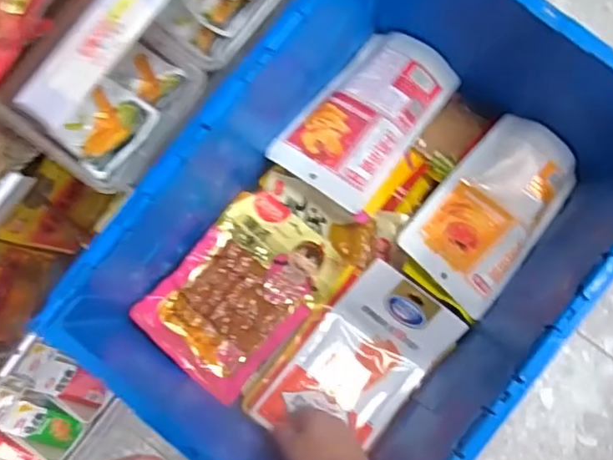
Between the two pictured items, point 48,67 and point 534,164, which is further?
point 534,164

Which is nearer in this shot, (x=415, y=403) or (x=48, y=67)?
(x=48, y=67)

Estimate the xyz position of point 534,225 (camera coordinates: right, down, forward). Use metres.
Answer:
(0.289, -0.005, 0.770)

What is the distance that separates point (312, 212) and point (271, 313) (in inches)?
5.72

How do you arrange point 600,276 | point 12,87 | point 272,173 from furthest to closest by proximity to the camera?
point 272,173 → point 600,276 → point 12,87

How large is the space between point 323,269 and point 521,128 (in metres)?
0.32

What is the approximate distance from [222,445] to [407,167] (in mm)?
414

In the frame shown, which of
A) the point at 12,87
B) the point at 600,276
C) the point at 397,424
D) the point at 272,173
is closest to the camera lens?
the point at 12,87

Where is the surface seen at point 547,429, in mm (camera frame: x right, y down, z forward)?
(511, 424, 1269)

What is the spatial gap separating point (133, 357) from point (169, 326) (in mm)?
65

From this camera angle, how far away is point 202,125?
1.978 feet

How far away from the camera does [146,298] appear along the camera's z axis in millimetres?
752

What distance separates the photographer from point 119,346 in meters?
0.71

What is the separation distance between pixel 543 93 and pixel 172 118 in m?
0.45

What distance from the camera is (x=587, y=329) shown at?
4.262 feet

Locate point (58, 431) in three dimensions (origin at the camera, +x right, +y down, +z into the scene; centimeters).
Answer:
(-45.3, 36.8, 106.9)

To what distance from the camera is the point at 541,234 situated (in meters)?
0.78

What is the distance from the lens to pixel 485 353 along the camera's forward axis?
71.0cm

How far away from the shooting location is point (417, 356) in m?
0.78

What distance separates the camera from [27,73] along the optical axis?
0.44 m

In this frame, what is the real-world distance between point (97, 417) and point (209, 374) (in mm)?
484

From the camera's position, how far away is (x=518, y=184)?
0.75 m

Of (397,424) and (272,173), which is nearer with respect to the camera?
(397,424)
